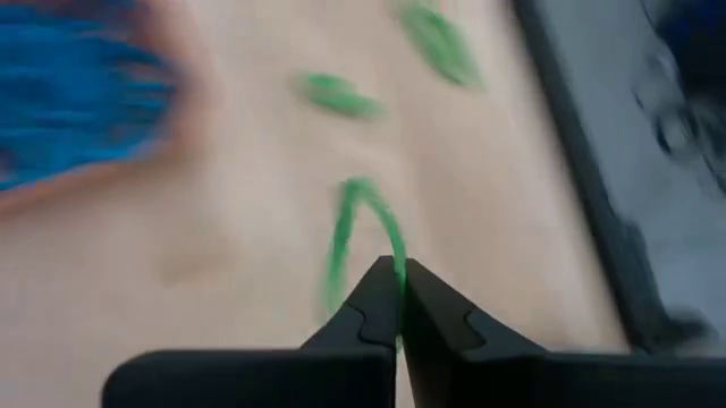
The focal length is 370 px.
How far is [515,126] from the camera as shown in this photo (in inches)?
12.99

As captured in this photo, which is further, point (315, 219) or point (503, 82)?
point (503, 82)

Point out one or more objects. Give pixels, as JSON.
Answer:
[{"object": "green rubber band", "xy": [362, 231]}]

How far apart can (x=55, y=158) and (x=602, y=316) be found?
0.429 m

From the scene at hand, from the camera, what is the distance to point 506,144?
32.4cm

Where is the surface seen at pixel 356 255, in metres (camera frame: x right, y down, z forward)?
(-0.006, 0.036, 0.264)

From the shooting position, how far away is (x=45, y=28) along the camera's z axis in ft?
0.570

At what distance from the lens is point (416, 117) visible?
0.968ft

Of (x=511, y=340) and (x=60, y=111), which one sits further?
(x=60, y=111)

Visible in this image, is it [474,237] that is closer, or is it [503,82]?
[474,237]

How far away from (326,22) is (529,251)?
251mm

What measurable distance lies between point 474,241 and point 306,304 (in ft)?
0.471

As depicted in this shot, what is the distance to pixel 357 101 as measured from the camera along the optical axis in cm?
27.8

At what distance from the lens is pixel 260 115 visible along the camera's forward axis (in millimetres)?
252

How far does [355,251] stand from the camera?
0.865 feet

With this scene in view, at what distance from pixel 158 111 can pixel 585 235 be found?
36.1 cm

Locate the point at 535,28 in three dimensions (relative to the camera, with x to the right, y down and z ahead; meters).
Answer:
(0.162, -0.167, 0.345)

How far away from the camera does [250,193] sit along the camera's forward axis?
0.798ft
